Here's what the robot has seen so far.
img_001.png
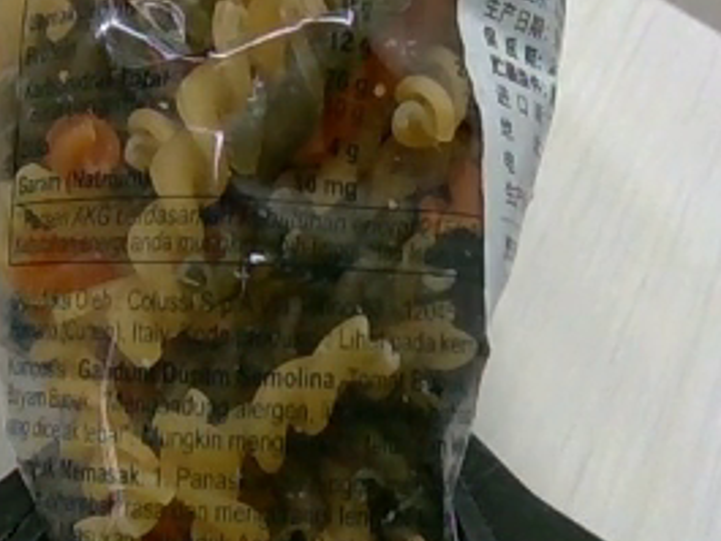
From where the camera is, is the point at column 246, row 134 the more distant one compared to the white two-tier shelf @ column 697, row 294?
No.
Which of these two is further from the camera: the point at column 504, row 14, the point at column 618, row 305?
point at column 618, row 305
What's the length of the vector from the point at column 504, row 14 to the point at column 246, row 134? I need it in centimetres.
2.8
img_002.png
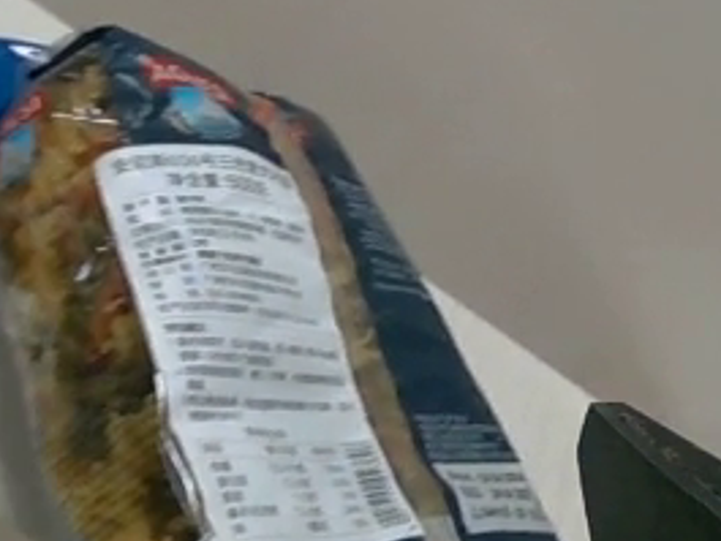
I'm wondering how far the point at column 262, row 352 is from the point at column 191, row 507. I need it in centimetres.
3.8
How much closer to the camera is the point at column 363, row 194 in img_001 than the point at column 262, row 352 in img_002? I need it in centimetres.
13.3
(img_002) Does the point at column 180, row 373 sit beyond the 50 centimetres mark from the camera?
No.
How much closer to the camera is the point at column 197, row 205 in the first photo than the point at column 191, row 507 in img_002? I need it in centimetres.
11.2
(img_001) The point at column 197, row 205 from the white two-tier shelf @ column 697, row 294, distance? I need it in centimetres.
21.4
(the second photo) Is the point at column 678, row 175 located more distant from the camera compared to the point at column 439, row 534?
Yes.
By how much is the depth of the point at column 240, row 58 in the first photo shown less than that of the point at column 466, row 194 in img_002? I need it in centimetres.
39.2
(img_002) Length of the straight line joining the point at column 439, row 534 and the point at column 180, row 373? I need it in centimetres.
6.2
